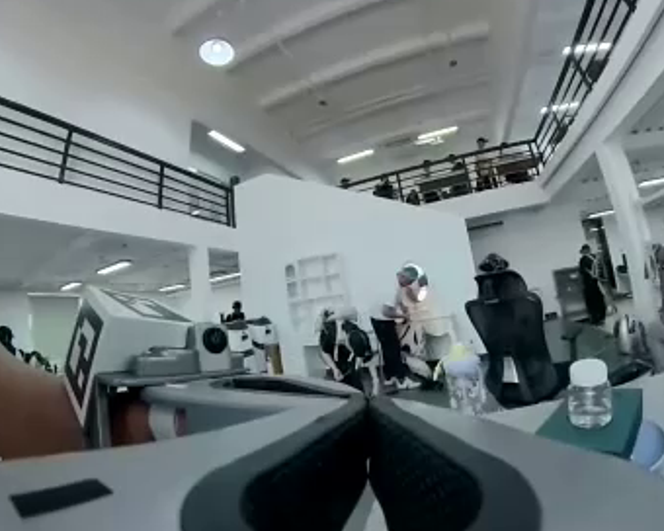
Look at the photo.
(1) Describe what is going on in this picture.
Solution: The view looks out past a gripper's dark fingertips into a bright, white, two-level indoor space with black railings along the upper floor. Several people are around the room, including some in the middle near a white wall. An office chair and a few items on a surface are closer to the camera.
(2) Estimate the camera's range to the point at (215,22).
Solution: around 3.84 metres
(3) Is the jar at (590,393) or the point at (149,268) the nearer one?
Solution: the jar at (590,393)
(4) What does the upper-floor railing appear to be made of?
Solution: It appears to be made of black-painted metal.
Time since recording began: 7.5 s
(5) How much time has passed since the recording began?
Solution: 7.5 seconds have passed since the recording began.
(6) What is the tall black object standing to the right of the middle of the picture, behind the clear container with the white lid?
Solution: An office chair
